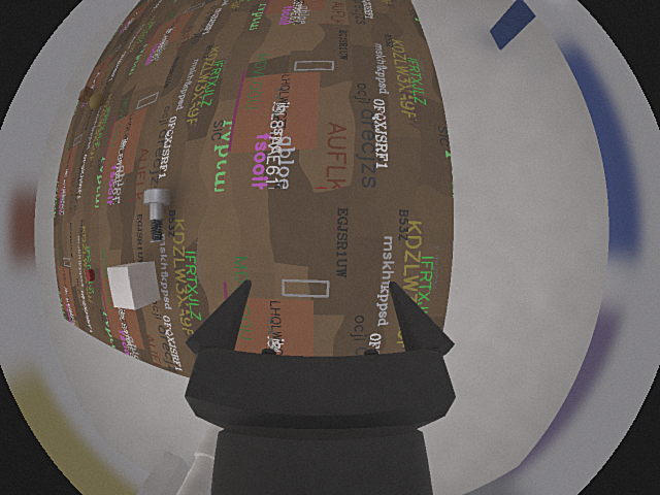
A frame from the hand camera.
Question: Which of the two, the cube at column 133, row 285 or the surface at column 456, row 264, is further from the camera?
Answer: the surface at column 456, row 264

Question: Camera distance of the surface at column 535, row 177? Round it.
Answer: 114 centimetres

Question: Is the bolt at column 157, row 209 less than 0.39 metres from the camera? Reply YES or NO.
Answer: YES

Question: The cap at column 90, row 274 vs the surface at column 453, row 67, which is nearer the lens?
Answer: the cap at column 90, row 274

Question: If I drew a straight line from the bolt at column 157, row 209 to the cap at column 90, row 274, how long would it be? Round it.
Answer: 25 centimetres

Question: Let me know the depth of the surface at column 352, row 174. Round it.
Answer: 23 centimetres

